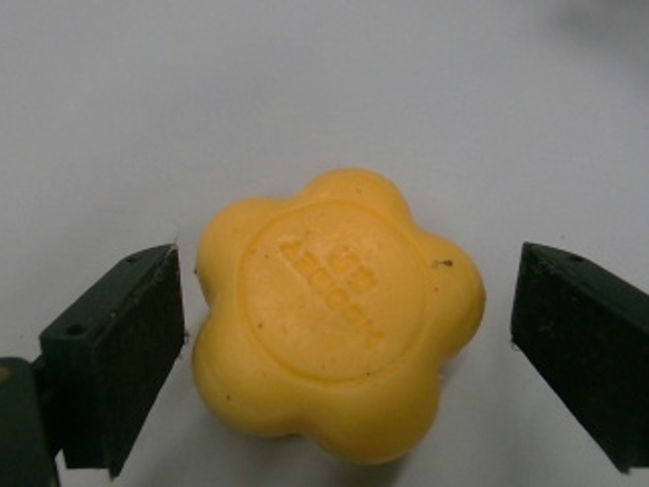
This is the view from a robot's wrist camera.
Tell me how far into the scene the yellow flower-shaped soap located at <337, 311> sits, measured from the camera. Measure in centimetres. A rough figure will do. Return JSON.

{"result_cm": 9}

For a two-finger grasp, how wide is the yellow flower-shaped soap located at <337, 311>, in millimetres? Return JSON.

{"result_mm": 58}

